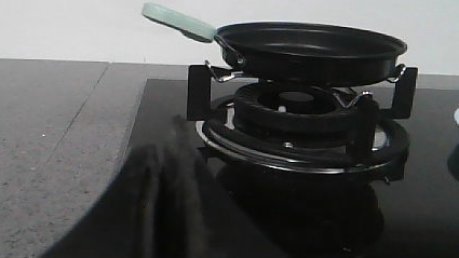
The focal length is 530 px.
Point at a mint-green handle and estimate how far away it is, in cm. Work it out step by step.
Location: (192, 27)
Edges: (142, 8), (212, 36)
Size in pixels = sqrt((212 - 142)^2 + (36 - 8)^2) = 75 px
Physical size: about 5.8 cm
Distance = focal length * physical size / size in pixels = 530 * 5.8 / 75 = 41.0 cm
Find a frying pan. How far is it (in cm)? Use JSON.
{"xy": [353, 59], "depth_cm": 38.3}
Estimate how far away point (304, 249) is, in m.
0.306
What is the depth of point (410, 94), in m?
0.501
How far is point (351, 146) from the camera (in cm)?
40.2
